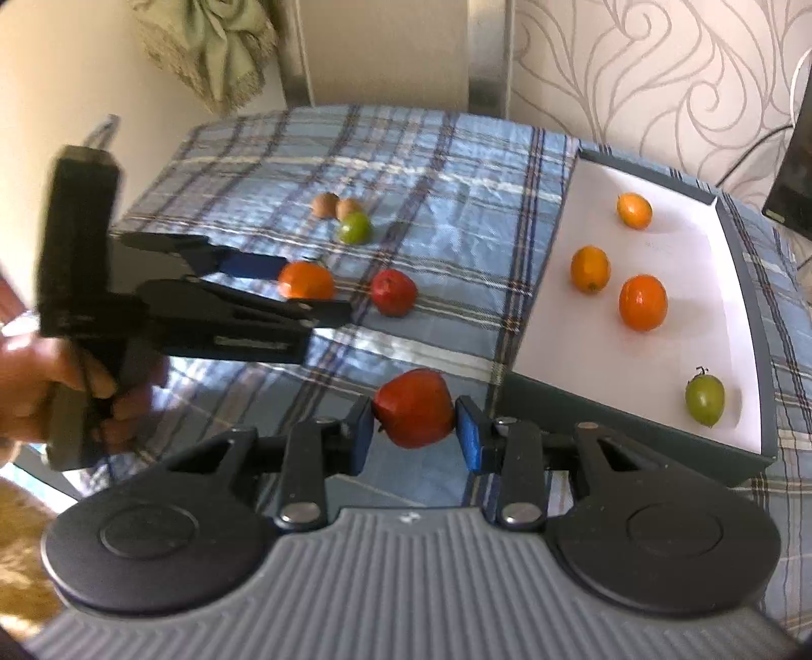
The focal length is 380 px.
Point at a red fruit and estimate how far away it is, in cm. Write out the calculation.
Position in the image: (413, 409)
Opposite edges: (400, 374), (429, 445)
Size in the image = √((429 − 400)² + (445 − 374)²) = 77 px
True size ≈ 2.7 cm
Distance from the camera = focal length × true size / size in the image = 380 × 2.7 / 77 = 13.3 cm
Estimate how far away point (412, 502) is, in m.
0.168
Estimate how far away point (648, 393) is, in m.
0.200
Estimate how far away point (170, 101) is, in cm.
47.2
